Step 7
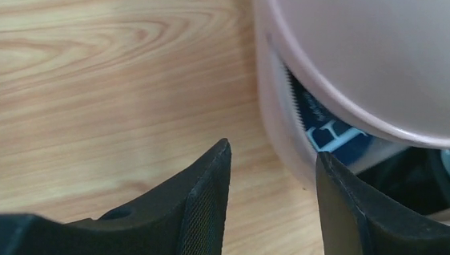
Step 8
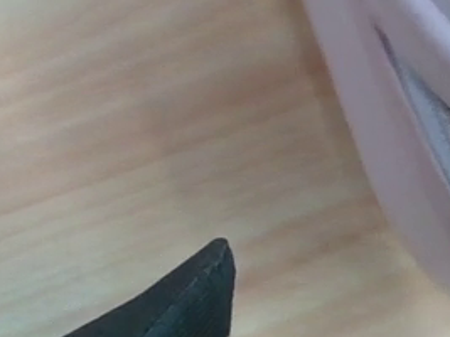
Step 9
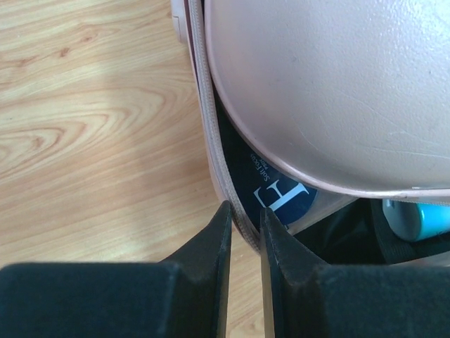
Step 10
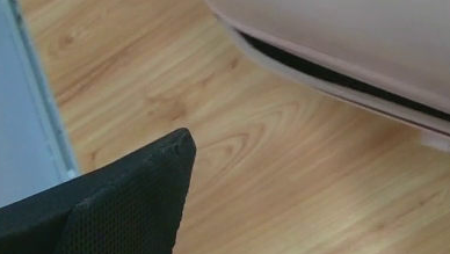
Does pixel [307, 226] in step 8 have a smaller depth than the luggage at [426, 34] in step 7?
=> no
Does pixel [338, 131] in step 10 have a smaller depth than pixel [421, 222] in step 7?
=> no
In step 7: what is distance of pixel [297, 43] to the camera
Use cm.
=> approximately 14 centimeters
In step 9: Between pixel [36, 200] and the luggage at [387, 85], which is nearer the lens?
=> the luggage at [387, 85]
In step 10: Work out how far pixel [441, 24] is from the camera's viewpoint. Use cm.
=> approximately 19 centimeters
